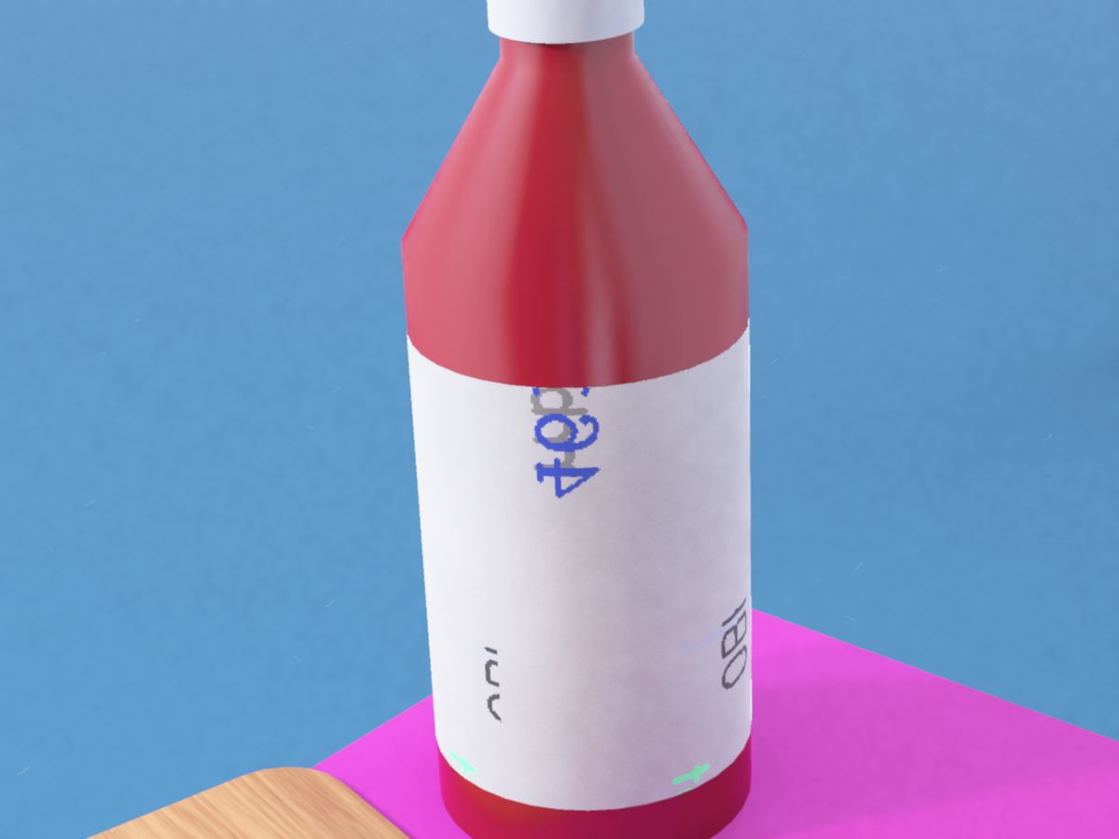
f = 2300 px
What's the depth to the bottle at (583, 447)?
A. 17 in
B. 37 in
-> A. 17 in
What's the depth to the spot at pixel (697, 458)?
A. 10 in
B. 18 in
-> B. 18 in
What's the depth to the spot at pixel (922, 613)?
A. 162 in
B. 38 in
C. 78 in
-> C. 78 in
What's the depth to the spot at pixel (758, 674)?
A. 62 in
B. 37 in
C. 13 in
D. 22 in
-> D. 22 in
What's the depth to the spot at pixel (356, 820)?
A. 11 in
B. 35 in
C. 20 in
D. 63 in
-> C. 20 in
